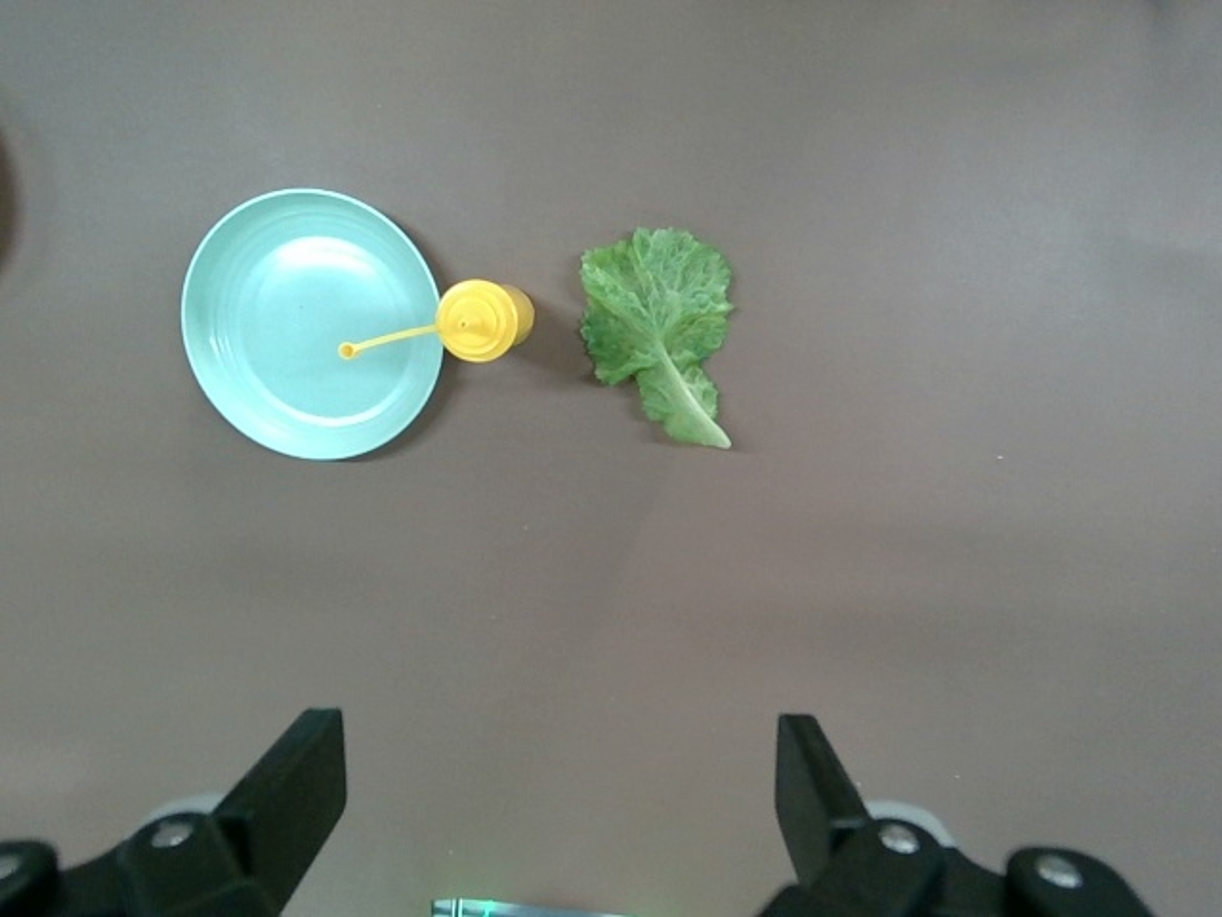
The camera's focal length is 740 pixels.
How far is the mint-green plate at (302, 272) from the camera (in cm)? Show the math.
Physical size ~ 19.9 cm
Edge pixels: (312, 190), (312, 457)
Apparent size = 457 - 190 = 267 px
Distance from the camera = focal length * physical size / apparent size = 740 * 19.9 / 267 = 55.2 cm
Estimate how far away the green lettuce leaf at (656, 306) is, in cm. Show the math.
Physical size ~ 14.1 cm
Edge pixels: (656, 230), (656, 421)
Apparent size = 421 - 230 = 191 px
Distance from the camera = focal length * physical size / apparent size = 740 * 14.1 / 191 = 54.6 cm
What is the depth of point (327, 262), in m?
0.556
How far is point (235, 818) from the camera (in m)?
0.113
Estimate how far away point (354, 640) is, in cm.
62.3
